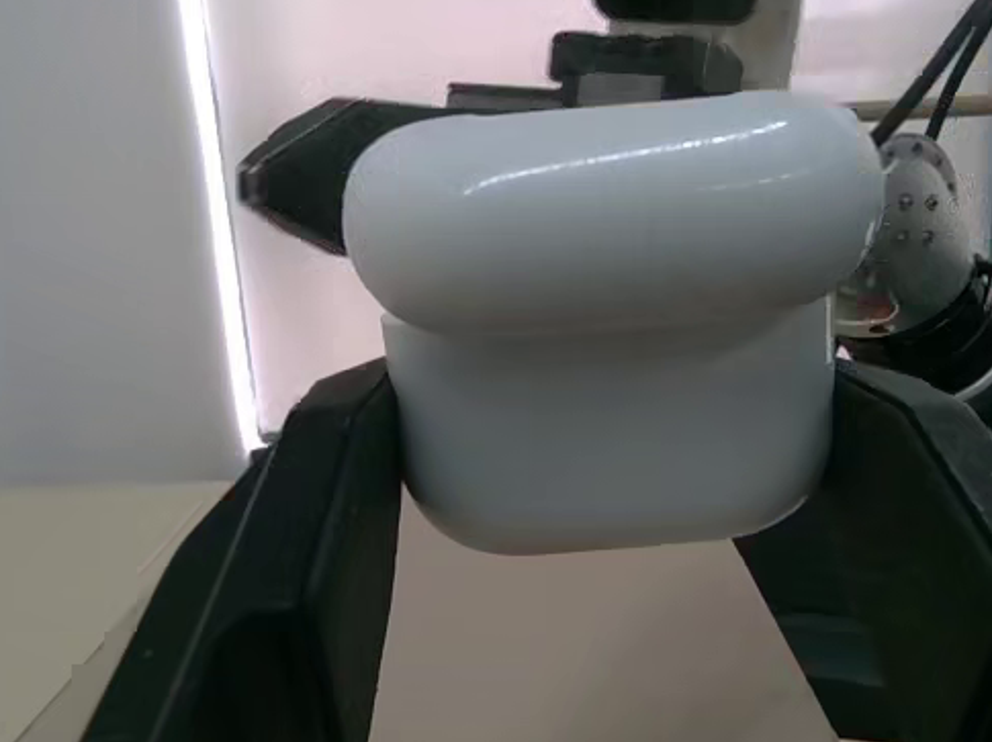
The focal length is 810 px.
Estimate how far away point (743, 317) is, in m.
0.09
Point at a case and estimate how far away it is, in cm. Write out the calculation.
Position in the image: (612, 350)
Edges: (384, 345), (829, 308)
Size in the image = sqrt((829 - 384)^2 + (345 - 308)^2) = 447 px
Actual size ≈ 4.9 cm
Distance from the camera = focal length * actual size / size in the image = 810 * 4.9 / 447 = 8.9 cm
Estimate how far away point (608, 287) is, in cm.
7.7
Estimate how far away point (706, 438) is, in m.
0.09
